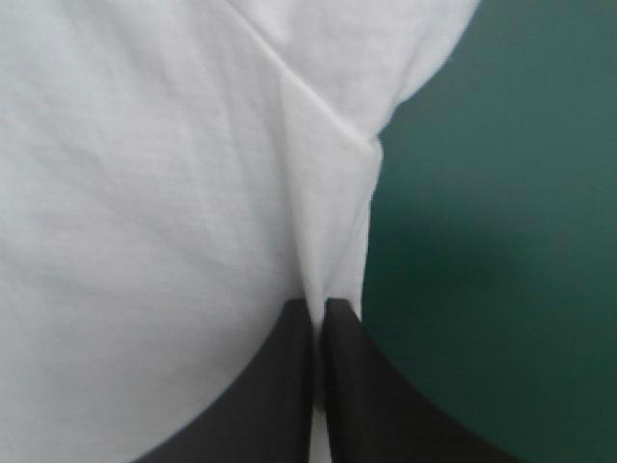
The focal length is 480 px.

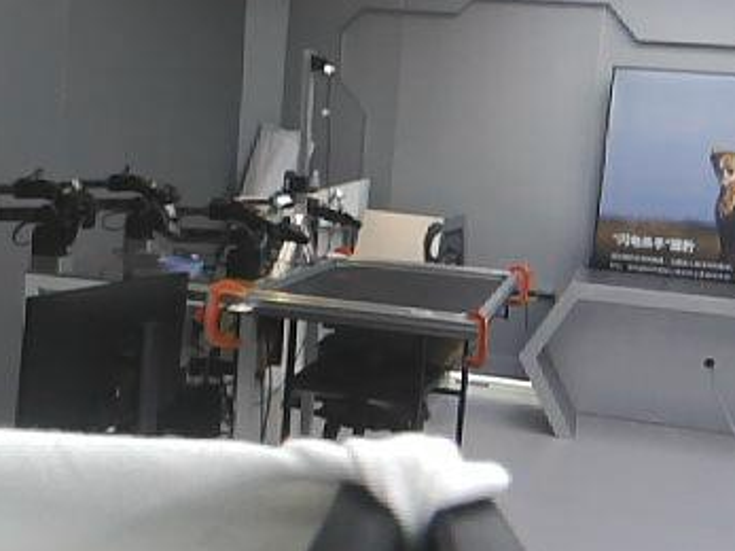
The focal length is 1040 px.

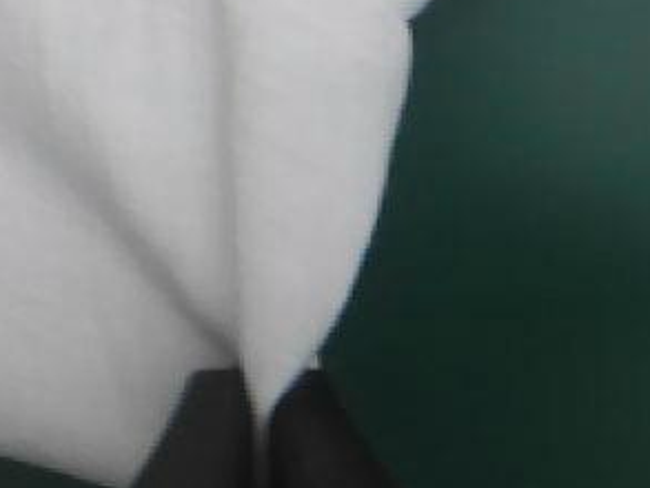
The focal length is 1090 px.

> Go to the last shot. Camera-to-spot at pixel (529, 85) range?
150 mm
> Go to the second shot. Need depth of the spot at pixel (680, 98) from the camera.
3504 mm
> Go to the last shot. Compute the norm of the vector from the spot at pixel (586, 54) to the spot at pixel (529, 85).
8 mm
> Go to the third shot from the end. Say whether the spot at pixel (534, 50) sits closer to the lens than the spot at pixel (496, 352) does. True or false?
True
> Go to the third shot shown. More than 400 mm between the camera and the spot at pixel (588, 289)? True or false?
False
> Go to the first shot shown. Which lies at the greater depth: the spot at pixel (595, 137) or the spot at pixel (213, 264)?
The spot at pixel (213, 264)
